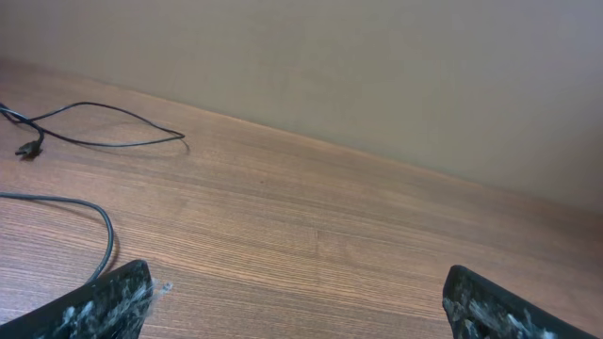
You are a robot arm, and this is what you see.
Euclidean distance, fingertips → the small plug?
0.417 m

